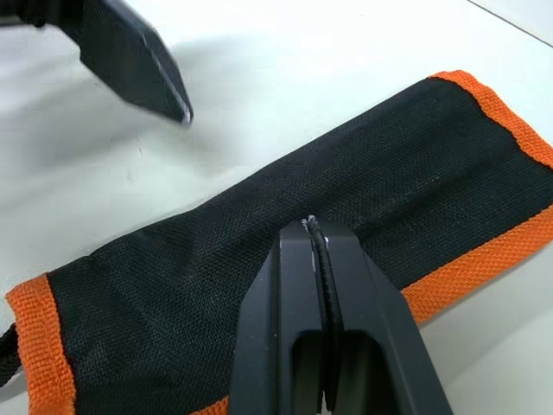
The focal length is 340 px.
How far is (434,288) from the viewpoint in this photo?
0.326ft

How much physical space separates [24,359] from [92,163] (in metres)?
0.08

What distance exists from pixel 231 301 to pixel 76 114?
0.12m

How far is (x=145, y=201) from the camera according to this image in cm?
12.8

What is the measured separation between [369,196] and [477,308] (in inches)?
1.81

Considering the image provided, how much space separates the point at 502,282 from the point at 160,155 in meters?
0.13

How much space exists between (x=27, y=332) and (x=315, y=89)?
14.2 centimetres

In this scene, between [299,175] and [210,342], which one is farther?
[299,175]

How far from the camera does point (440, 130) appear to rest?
4.97 inches

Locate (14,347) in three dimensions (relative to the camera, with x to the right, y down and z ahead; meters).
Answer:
(-0.075, 0.041, 0.096)

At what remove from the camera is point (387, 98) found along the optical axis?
5.64 inches

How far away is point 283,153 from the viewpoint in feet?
0.44

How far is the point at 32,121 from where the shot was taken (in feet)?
0.50

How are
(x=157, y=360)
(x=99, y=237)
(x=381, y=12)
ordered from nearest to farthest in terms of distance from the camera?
(x=157, y=360) → (x=99, y=237) → (x=381, y=12)

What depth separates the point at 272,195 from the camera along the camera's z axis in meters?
0.12

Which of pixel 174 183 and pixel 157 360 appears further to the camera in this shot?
pixel 174 183

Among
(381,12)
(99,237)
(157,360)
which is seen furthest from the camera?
(381,12)

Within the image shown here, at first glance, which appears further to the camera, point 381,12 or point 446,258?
point 381,12

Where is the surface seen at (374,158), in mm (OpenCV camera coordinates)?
(35, -16, 118)

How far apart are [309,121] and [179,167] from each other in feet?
0.19

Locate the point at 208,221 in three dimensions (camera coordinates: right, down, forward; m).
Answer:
(-0.023, 0.006, 0.115)

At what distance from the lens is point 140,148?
0.14 m

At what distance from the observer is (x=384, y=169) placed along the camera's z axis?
0.382ft
